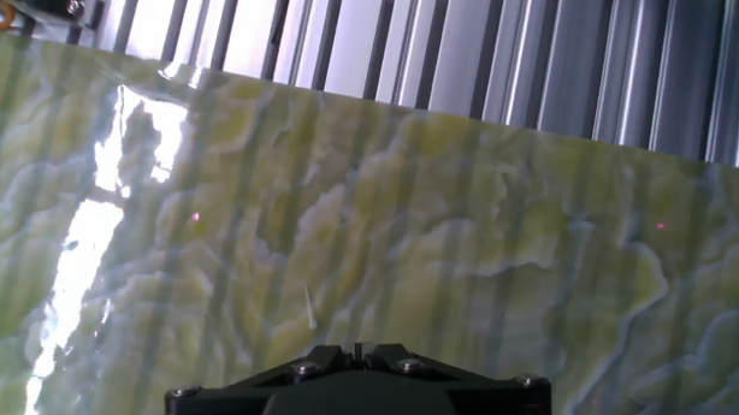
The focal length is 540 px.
Quick one: depth of pixel x=383, y=149, in centimetres? Answer in JSON.
Answer:
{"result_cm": 39.9}
What's the camera depth reading for pixel x=400, y=190, in centimetres? Answer in JSON.
Answer:
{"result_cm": 39.5}
What's the distance to pixel x=183, y=374 from the camera position, in centimetres? Answer in JSON.
Answer:
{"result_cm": 39.4}
How much distance separates the camera from pixel x=395, y=60, in centimetres? Answer in JSON.
Answer:
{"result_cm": 40.8}
